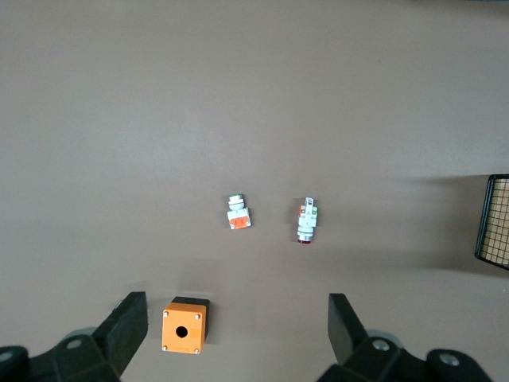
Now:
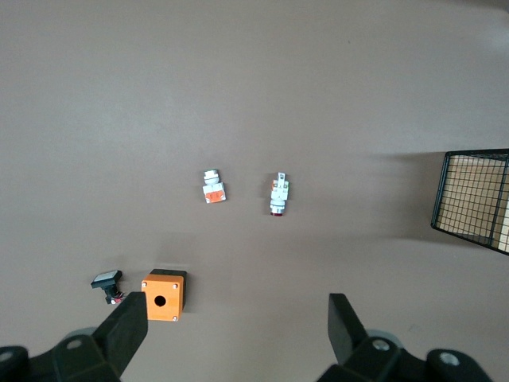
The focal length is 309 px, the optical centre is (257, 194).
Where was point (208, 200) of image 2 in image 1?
[233, 227]
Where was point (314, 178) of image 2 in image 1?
[344, 203]
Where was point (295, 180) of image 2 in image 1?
[324, 205]
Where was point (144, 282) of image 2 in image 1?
[165, 311]
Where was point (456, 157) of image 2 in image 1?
[502, 181]
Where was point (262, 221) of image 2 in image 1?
[289, 249]
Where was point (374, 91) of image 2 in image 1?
[408, 111]
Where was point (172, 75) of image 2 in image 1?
[197, 98]
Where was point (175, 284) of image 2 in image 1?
[197, 314]
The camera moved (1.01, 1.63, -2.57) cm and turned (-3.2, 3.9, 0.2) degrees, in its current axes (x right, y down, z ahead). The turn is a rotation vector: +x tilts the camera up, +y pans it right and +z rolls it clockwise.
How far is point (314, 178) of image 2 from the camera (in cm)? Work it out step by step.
Match in image 1: (344, 203)
Lens distortion: small
Without the rotation = (344, 203) rotated by (3.2, -3.9, -0.2) degrees = (322, 185)
Parallax in x = 322 - 314 = 8 px, too small to triangulate
Depth: about 61.6 cm
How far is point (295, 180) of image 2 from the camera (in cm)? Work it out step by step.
Match in image 1: (324, 205)
Lens distortion: small
Without the rotation = (324, 205) rotated by (3.2, -3.9, -0.2) degrees = (302, 188)
Parallax in y = 188 - 180 = 8 px, too small to triangulate
Depth: about 61.6 cm
